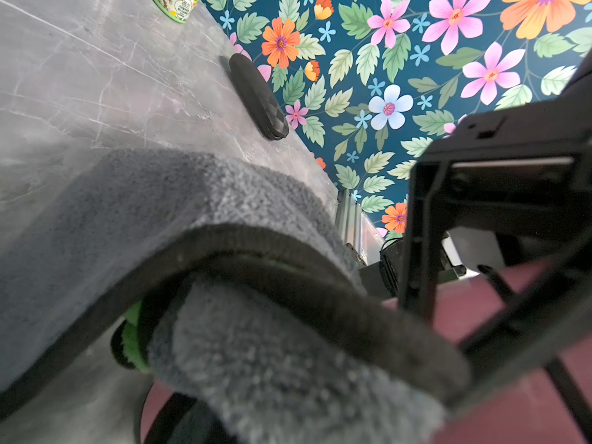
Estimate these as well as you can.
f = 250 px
Query: What distance is the spot at pixel (41, 136) from the camera at?
[A] 26.0 inches
[B] 6.3 inches
[C] 12.8 inches
[D] 3.1 inches
Result: B
Query: At what distance from the camera does the spot at pixel (29, 45) appear?
[A] 1.2 inches
[B] 3.9 inches
[C] 2.1 inches
[D] 7.0 inches
Result: D
Query: Depth-wise, how much farther is the spot at pixel (178, 116) than the spot at pixel (37, 414)?
[A] 13.4 inches
[B] 3.6 inches
[C] 6.9 inches
Result: C
Query: How far off is the spot at pixel (127, 54) from the spot at pixel (237, 120)?
[A] 10.6 inches
[B] 6.3 inches
Result: B
Query: The spot at pixel (377, 82) is how far from the camera?
[A] 5.0 inches
[B] 21.7 inches
[C] 45.2 inches
[D] 10.4 inches
Result: B
Query: Say whether the spot at pixel (237, 120) sits closer to the lens than the spot at pixel (127, 54) does.
[A] Yes
[B] No
Result: B
